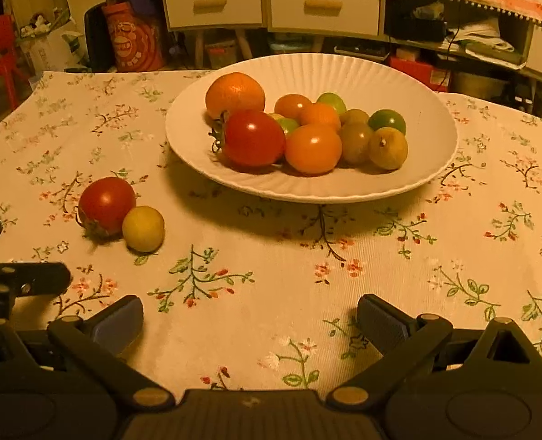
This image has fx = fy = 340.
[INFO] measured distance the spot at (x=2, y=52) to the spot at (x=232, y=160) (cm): 177.8
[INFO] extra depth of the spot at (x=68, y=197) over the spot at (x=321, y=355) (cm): 8.9
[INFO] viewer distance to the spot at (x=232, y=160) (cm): 19.2
